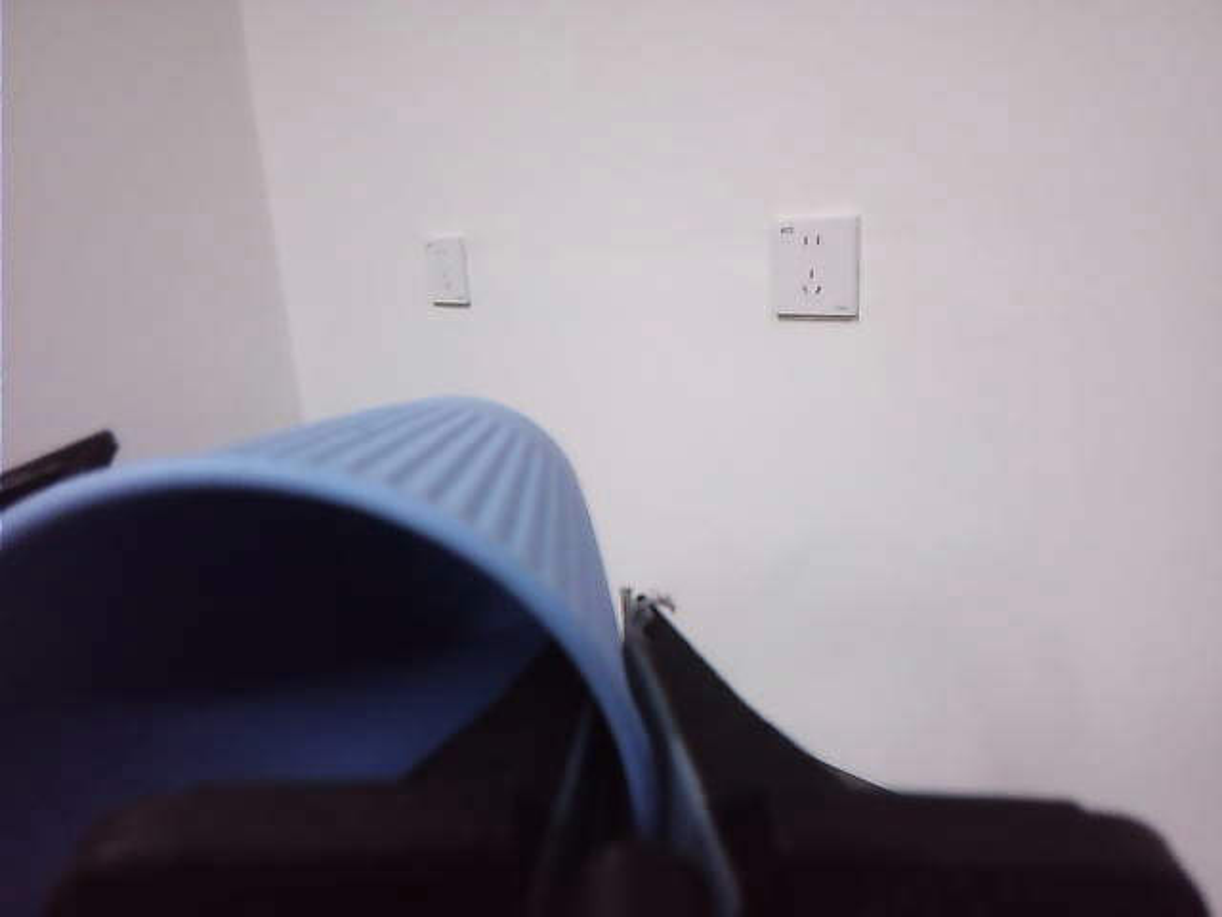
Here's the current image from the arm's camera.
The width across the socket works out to 3.1 inches.
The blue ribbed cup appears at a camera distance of 3.8 inches.
